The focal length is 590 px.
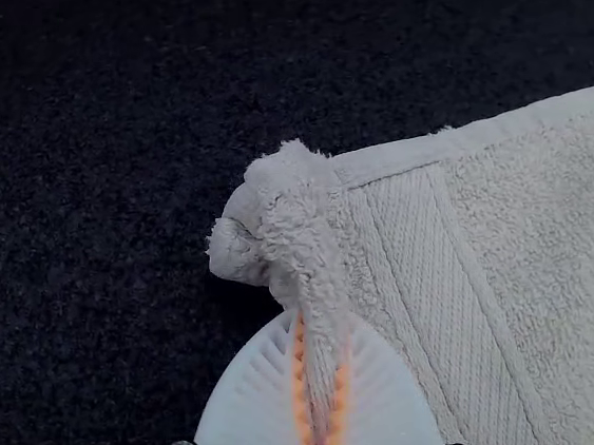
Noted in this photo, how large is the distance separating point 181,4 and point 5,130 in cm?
6.2

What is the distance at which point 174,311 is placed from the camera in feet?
0.384

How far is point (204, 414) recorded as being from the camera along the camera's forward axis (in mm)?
106

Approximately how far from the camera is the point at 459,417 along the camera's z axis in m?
0.118

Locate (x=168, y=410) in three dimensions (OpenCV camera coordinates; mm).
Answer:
(-26, 37, 108)

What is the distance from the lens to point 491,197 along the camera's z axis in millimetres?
143

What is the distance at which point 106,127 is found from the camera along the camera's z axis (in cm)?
13.3

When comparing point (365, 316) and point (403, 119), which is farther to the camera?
point (403, 119)

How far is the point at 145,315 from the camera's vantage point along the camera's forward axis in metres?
0.115

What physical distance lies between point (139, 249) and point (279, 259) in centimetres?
3.0

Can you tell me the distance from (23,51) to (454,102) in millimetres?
123

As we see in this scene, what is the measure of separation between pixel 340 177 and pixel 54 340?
76 millimetres

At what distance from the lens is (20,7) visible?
14.4 centimetres

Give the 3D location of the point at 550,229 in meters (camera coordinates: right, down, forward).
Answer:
(0.067, 0.002, 0.141)

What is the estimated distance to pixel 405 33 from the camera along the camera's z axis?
0.537 feet

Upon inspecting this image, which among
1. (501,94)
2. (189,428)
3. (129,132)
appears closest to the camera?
(189,428)

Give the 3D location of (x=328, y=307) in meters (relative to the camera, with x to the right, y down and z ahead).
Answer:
(0.007, 0.018, 0.120)

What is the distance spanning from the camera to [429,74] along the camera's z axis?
158 millimetres

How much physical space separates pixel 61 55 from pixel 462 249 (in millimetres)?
116

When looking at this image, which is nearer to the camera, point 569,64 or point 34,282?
point 34,282

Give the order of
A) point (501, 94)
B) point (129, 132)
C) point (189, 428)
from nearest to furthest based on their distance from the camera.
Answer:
point (189, 428)
point (129, 132)
point (501, 94)

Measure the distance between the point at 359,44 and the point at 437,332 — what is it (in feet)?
0.273

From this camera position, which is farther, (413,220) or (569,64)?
(569,64)
